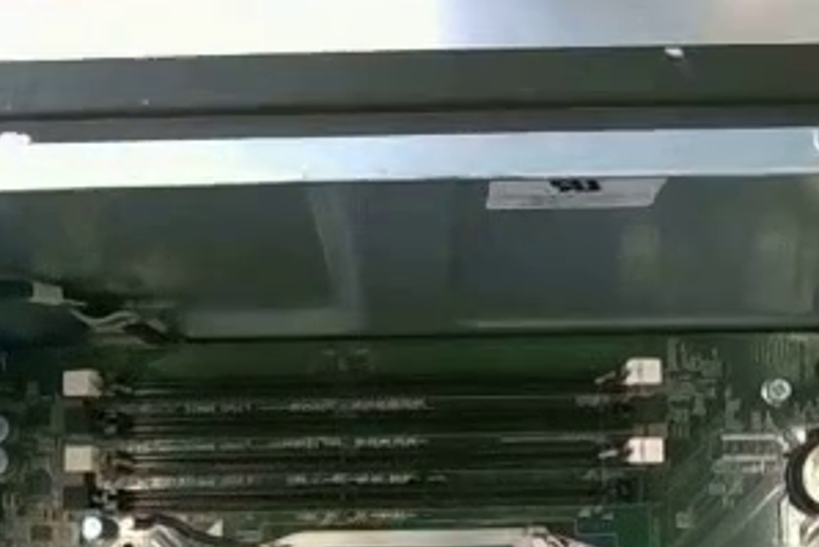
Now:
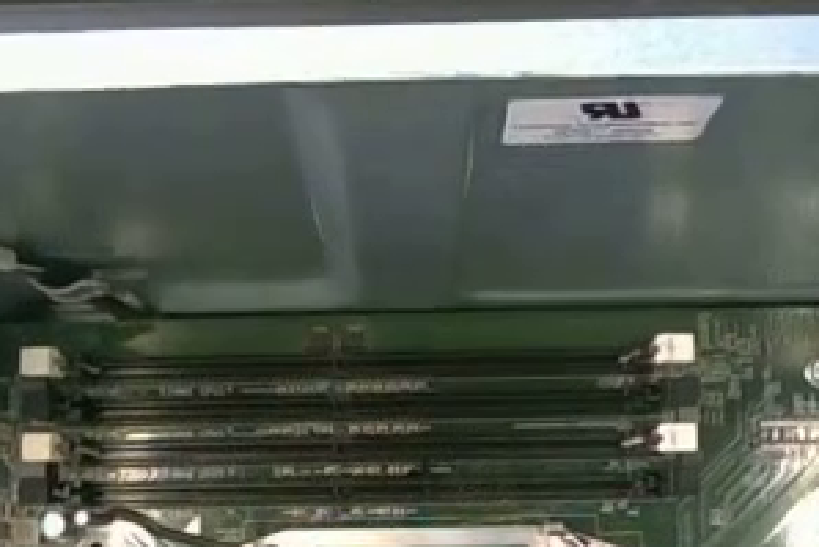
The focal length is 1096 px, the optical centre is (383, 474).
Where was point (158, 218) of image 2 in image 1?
[190, 263]
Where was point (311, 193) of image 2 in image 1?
[324, 245]
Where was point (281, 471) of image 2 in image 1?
[294, 479]
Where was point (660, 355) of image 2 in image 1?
[631, 378]
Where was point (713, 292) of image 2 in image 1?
[679, 321]
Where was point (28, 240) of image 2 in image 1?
[72, 277]
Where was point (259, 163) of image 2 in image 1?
[281, 224]
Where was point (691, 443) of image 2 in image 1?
[658, 455]
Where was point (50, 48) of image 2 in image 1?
[123, 153]
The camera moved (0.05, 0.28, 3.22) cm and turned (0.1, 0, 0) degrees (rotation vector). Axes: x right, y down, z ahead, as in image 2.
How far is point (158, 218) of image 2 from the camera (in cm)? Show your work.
Match in image 1: (190, 263)
Lens distortion: small
Without the rotation = (190, 263) rotated by (-0.1, 0, 0) degrees = (190, 265)
Parallax in y = 265 - 218 = 47 px
Pixels from centre = 265 - 474 = -209 px
Depth = (focal length * move down - pixels from centre * move ahead) / parallax = (1096 * 0.28 - (-209) * 3.22) / 47 = (306.88 - (-672.98)) / 47 = 979.86 / 47 = 20.8 cm
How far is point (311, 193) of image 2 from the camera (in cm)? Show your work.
Match in image 1: (324, 245)
Lens distortion: small
Without the rotation = (324, 245) rotated by (-0.1, 0, 0) degrees = (324, 247)
Parallax in y = 247 - 193 = 54 px
Pixels from centre = 247 - 474 = -227 px
Depth = (focal length * move down - pixels from centre * move ahead) / parallax = (1096 * 0.28 - (-227) * 3.22) / 54 = (306.88 - (-730.94)) / 54 = 1037.82 / 54 = 19.2 cm
